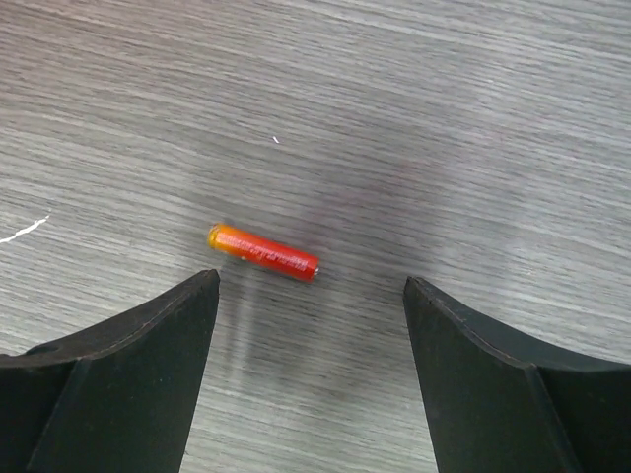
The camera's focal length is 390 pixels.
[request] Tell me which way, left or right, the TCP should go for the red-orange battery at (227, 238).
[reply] left
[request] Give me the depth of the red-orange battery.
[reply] about 0.150 metres
